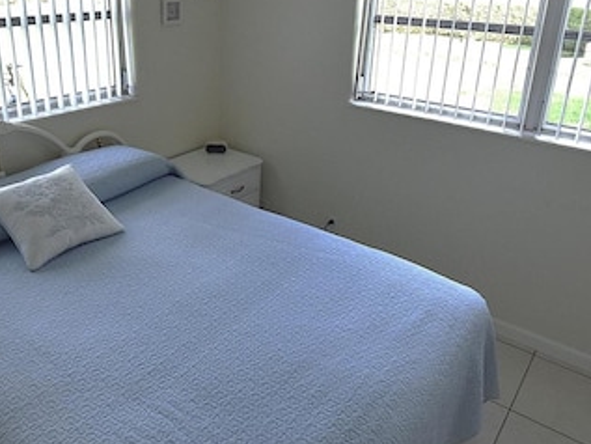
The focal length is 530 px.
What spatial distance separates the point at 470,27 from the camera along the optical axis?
248cm

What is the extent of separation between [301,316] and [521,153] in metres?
1.40

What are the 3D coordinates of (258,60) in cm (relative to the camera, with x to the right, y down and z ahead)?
(-24, -99, 311)

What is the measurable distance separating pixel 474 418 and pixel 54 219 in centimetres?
164

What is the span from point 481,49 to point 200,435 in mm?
2088

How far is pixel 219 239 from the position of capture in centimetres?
212

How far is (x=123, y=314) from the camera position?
65.5 inches

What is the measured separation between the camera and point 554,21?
2274 mm

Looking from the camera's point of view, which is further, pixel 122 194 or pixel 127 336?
pixel 122 194

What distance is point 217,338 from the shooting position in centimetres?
161

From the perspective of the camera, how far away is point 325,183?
10.4ft

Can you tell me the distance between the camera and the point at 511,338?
2.84m

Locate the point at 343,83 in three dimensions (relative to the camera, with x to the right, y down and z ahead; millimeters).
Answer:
(253, -766, 2849)

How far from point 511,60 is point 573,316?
120cm

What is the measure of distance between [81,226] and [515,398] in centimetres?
198

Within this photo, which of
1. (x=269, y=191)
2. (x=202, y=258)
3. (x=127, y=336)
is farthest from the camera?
(x=269, y=191)

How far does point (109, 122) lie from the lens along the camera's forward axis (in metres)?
2.73

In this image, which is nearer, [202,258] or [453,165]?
[202,258]

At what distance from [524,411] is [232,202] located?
152 cm

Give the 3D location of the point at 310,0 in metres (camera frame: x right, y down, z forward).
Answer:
(0.07, -1.21, 2.78)

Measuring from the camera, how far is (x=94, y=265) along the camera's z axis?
1.89 metres

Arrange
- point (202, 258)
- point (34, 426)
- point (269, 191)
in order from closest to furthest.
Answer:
point (34, 426) < point (202, 258) < point (269, 191)

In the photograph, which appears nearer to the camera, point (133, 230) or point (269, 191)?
point (133, 230)
